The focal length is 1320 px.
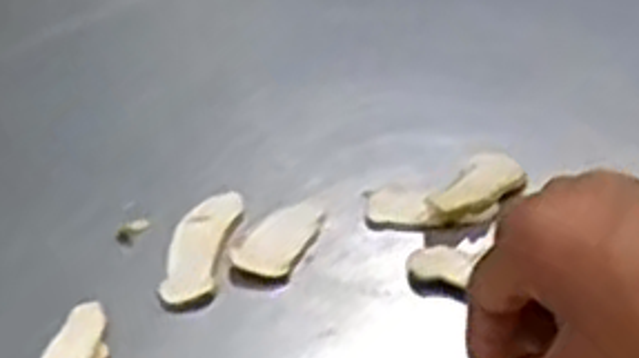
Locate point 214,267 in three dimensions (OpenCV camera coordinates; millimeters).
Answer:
(-37, 32, 486)

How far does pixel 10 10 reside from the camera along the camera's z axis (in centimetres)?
62.1

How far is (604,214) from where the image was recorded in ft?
1.198

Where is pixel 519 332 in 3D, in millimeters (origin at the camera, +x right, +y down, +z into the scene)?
(64, 50, 421)

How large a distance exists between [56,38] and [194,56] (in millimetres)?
61

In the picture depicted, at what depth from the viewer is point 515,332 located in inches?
16.46

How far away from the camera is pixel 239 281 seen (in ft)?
1.584

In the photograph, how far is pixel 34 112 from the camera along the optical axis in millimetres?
575

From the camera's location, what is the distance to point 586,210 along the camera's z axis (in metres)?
0.367

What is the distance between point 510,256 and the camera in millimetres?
384

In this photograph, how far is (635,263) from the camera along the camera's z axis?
1.150 ft

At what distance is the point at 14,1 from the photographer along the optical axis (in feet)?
2.057

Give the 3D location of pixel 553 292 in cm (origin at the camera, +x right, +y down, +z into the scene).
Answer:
(6.6, 3.2, 37.1)
